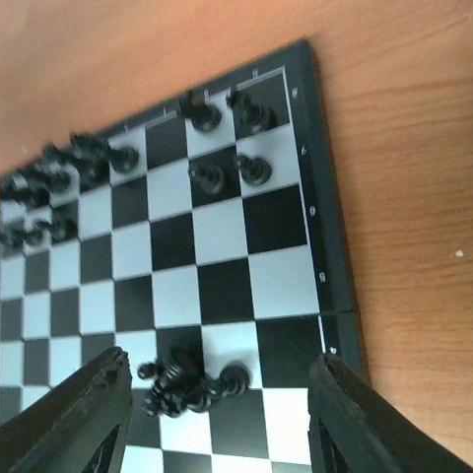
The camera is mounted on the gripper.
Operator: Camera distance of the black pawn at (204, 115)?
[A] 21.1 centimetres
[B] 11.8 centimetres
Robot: [A]
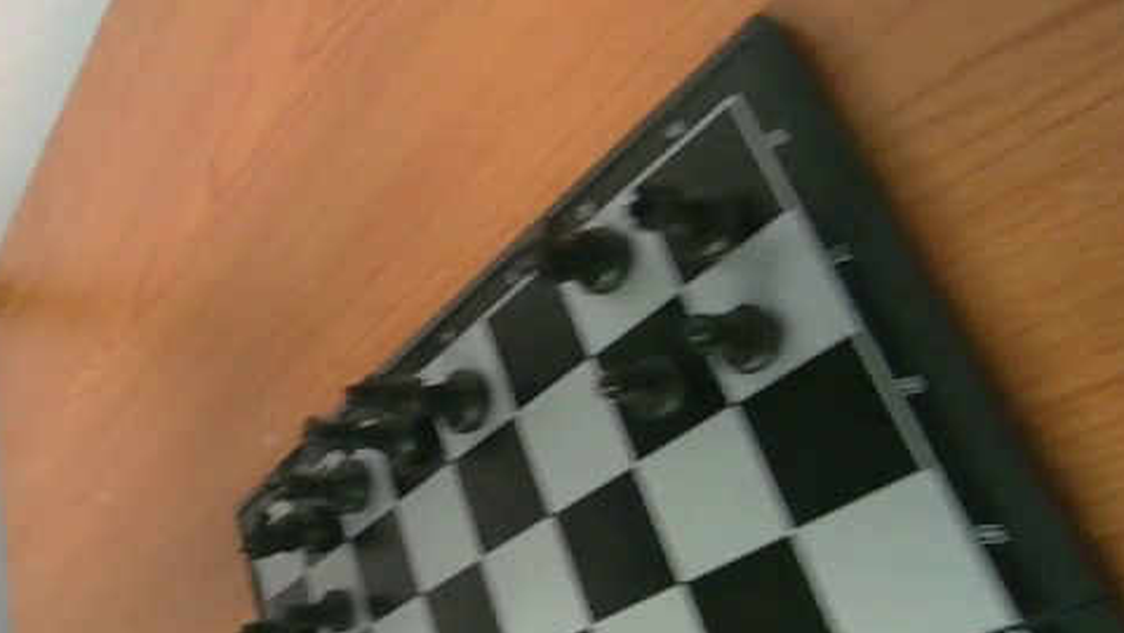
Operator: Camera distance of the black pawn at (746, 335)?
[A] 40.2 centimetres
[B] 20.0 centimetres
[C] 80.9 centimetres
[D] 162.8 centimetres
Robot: [B]
